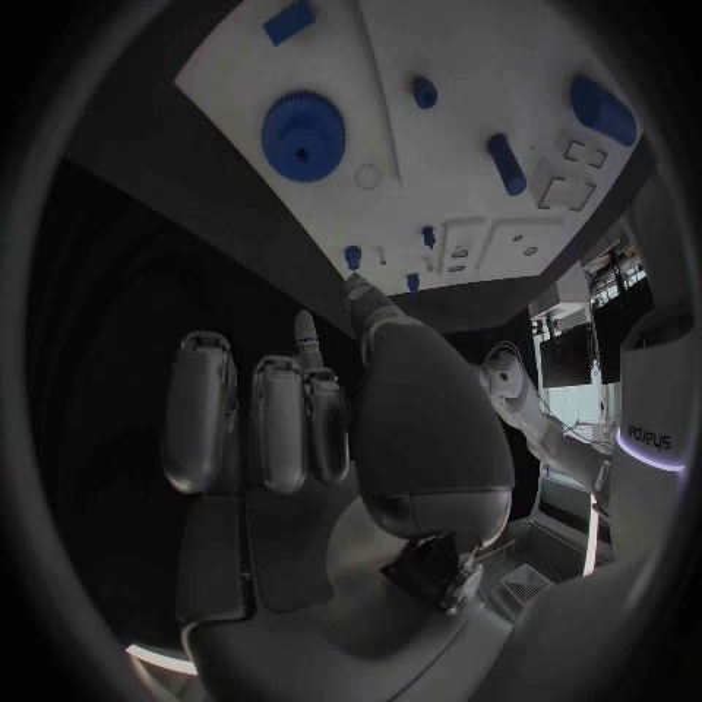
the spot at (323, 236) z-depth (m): 0.221
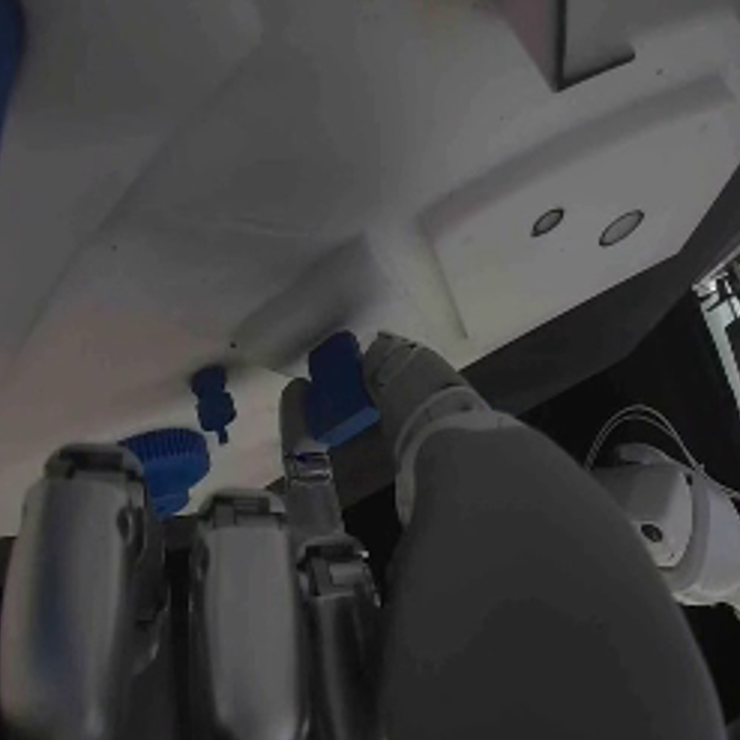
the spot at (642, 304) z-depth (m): 0.323
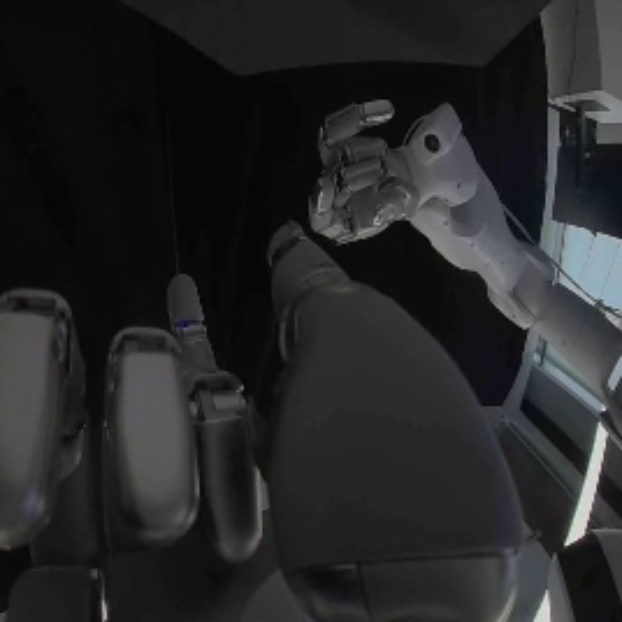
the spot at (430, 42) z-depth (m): 0.515
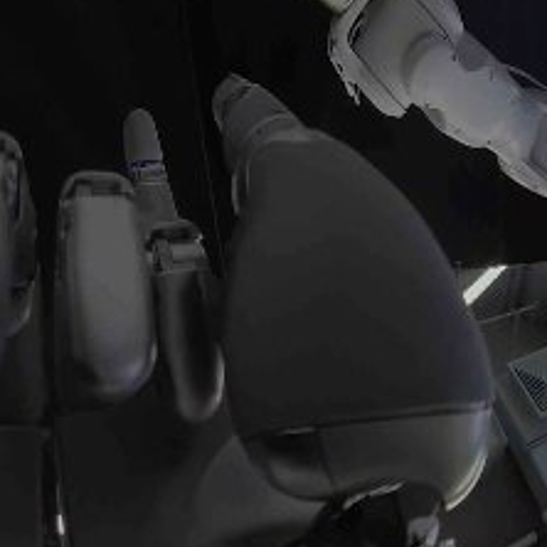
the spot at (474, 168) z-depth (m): 1.090
